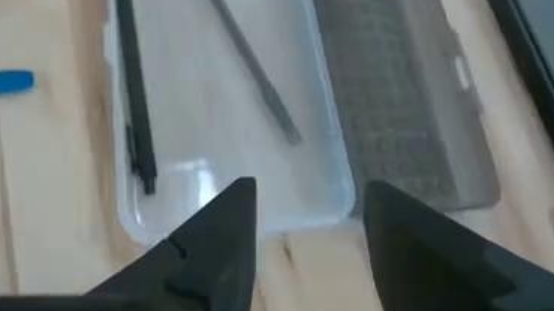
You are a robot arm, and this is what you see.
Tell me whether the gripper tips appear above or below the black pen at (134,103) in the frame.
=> below
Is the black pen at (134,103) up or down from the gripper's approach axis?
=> down
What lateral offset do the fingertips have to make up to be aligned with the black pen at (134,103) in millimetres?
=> left: 87 mm
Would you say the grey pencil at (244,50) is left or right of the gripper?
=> left
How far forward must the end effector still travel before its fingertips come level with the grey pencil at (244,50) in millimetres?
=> 226 mm
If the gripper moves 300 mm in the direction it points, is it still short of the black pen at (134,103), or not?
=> no
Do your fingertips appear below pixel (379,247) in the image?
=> no
